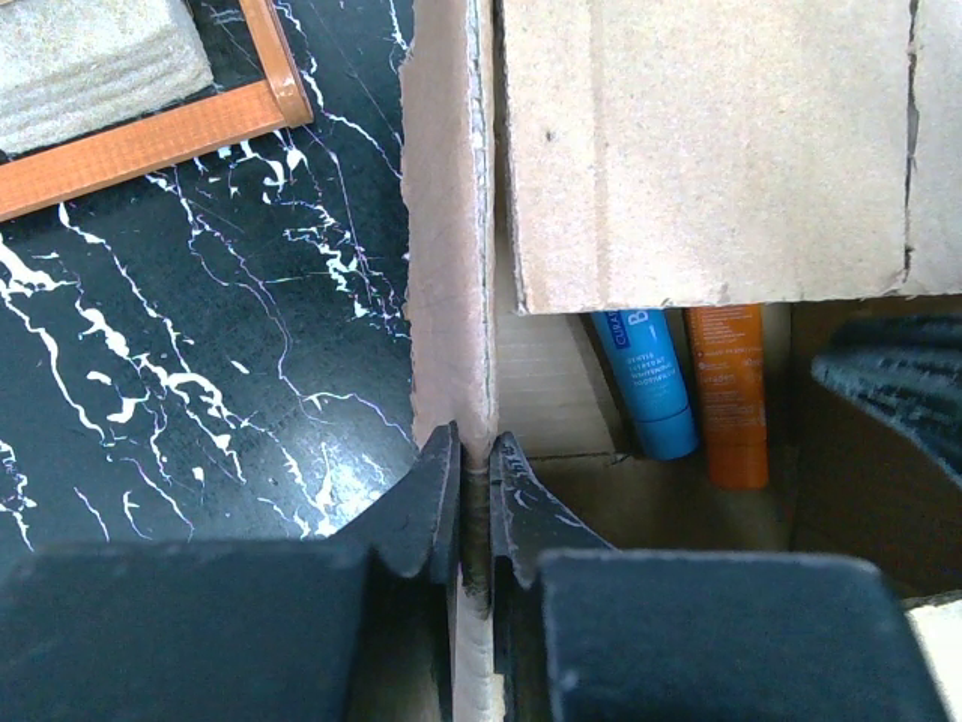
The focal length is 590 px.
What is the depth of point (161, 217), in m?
0.287
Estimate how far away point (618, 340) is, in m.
0.285
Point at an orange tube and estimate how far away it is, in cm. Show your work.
Position in the image: (723, 334)
Opposite edges: (699, 399), (762, 396)
Apparent size = √((762 − 699)² + (399 − 396)²) = 63 px
Actual size ≈ 3.0 cm
Depth = focal length × actual size ÷ apparent size = 590 × 3.0 ÷ 63 = 28.1 cm
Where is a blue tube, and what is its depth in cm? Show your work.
Position in the image: (636, 337)
Opposite edges: (619, 390), (679, 370)
Apparent size = √((679 − 619)² + (390 − 370)²) = 63 px
Actual size ≈ 3.0 cm
Depth = focal length × actual size ÷ apparent size = 590 × 3.0 ÷ 63 = 28.1 cm
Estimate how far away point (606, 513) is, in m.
0.310
